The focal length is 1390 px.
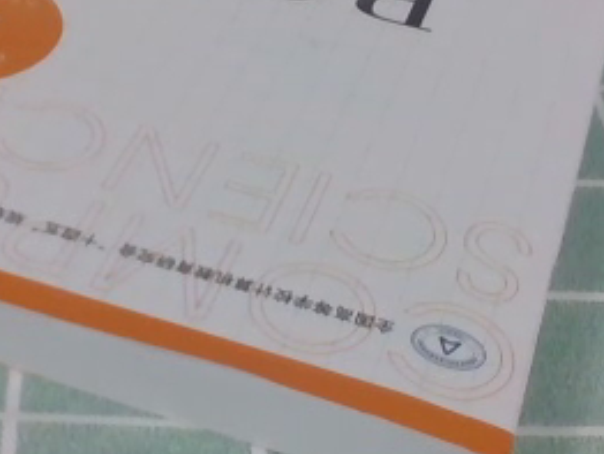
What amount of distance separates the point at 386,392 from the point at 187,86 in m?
0.103

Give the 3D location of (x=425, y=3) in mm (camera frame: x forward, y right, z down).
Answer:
(370, 32, -59)

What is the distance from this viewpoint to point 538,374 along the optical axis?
11.77 inches

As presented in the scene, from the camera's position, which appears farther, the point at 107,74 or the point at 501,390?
the point at 107,74

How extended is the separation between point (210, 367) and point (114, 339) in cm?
2.0

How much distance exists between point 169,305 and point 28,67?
0.087 metres

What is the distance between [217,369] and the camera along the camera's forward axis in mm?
264

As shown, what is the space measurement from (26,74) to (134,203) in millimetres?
53

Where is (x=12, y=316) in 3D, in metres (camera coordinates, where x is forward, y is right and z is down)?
(0.273, -0.057, 0.018)

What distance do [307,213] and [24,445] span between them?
0.258ft

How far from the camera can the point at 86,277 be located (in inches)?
10.89

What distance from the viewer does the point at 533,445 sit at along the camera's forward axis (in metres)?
0.283

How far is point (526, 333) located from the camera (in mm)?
280

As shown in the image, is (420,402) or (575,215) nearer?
(420,402)

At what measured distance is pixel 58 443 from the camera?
0.269m

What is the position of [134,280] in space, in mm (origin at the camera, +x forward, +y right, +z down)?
(278, -33, 11)

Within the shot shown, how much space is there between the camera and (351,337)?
10.73 inches

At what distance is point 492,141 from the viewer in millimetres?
328

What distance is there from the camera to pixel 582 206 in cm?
34.4
